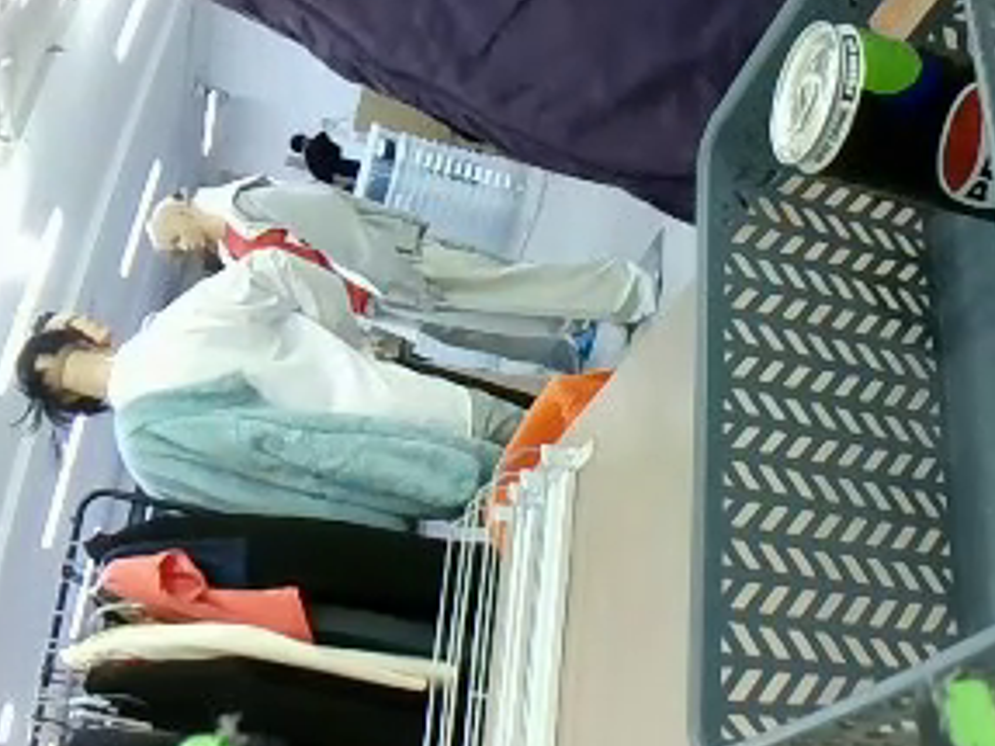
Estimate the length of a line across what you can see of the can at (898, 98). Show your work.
Actual size ≈ 6.4 cm
Endpoints: (875, 187), (912, 46)
Size in the image = √((912 - 875)² + (187 - 46)²) = 146 px
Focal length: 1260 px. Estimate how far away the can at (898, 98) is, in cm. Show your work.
Depth = focal length × actual size / size in the image = 1260 × 6.4 / 146 = 55.2 cm
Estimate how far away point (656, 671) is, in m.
0.881
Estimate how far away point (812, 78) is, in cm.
52.6
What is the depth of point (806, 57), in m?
0.531
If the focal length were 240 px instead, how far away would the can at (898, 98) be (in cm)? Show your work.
Depth = focal length × actual size / size in the image = 240 × 6.4 / 146 = 10.5 cm
